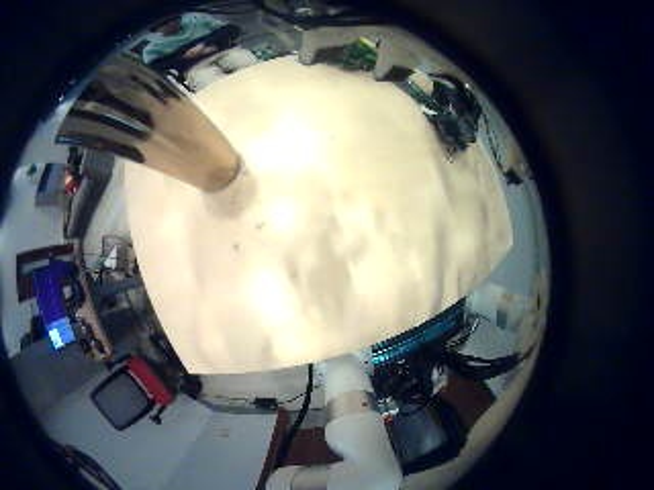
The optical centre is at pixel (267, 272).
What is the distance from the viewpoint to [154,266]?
326mm

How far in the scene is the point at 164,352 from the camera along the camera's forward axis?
1255 millimetres

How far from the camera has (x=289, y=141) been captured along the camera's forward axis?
0.722 ft

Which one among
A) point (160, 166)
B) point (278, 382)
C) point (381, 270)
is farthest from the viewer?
point (278, 382)

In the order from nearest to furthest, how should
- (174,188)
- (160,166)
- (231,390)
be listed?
1. (160,166)
2. (174,188)
3. (231,390)

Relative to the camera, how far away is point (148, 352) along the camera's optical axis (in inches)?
46.05

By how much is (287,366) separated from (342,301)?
183mm

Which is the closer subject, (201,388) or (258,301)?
(258,301)

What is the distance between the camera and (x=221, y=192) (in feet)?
0.859

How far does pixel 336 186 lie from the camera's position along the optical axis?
0.220 m

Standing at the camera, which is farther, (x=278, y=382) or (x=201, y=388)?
(x=201, y=388)

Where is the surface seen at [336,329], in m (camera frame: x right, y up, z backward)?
(0.124, -0.108, -0.261)

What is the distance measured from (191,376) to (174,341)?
1.454 m

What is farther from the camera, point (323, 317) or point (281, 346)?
point (281, 346)

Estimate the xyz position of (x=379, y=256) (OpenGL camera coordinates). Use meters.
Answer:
(0.185, 0.026, -0.224)

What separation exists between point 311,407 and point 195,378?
121.7cm

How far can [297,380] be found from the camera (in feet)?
3.647

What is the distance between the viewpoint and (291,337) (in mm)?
282

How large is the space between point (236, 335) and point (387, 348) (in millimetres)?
368

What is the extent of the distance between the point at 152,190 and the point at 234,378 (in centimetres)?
154.4

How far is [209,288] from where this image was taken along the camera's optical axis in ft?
0.987

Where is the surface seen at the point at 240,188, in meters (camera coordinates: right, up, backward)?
(-0.053, 0.151, -0.253)

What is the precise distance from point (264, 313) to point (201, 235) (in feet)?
0.647
